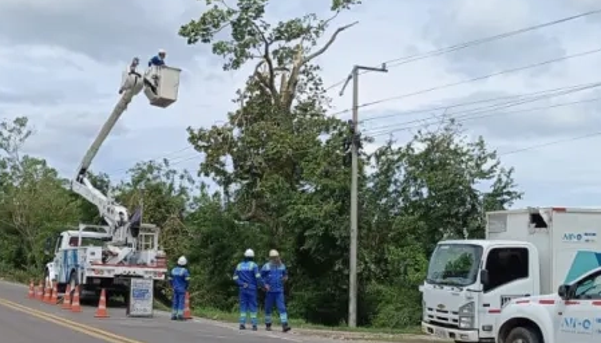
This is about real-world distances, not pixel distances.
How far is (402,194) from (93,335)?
50.7 ft

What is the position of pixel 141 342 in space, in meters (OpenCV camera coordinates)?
(-2.84, 3.04, 14.70)

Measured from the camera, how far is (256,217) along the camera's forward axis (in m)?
34.3

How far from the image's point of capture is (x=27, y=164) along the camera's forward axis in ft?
226

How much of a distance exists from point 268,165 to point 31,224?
35.6 m

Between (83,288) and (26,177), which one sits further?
(26,177)

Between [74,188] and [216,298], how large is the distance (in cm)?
730

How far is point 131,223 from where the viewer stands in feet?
86.0

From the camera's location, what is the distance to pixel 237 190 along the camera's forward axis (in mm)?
34840

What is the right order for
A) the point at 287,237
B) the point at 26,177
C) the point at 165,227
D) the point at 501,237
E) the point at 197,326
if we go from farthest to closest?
the point at 26,177, the point at 165,227, the point at 287,237, the point at 197,326, the point at 501,237

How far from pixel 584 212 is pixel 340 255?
48.9 feet

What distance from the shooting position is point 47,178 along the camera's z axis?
6690 cm

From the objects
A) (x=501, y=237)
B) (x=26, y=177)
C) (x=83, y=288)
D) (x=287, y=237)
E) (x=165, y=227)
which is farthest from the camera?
(x=26, y=177)

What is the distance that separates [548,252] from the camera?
1495 centimetres

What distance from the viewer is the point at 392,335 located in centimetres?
1917

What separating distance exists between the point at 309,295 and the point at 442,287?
599 inches

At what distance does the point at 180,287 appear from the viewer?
21.4m

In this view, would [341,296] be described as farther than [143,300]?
Yes

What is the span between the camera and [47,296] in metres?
28.4

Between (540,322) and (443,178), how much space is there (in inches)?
630

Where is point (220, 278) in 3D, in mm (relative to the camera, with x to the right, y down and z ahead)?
(-3194, 4229, 32980)

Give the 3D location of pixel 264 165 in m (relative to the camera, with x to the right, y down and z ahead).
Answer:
(-1.45, -0.23, 33.61)

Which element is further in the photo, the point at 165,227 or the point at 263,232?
the point at 165,227
